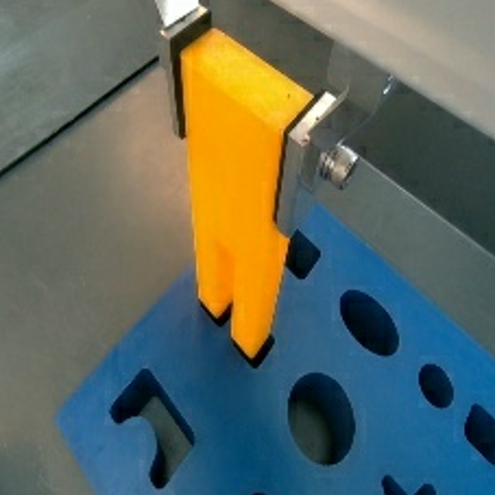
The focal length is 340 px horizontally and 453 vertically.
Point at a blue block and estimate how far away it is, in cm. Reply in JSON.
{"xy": [413, 408], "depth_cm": 21.9}
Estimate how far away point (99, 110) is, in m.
0.410
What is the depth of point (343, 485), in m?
0.198
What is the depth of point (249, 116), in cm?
11.6
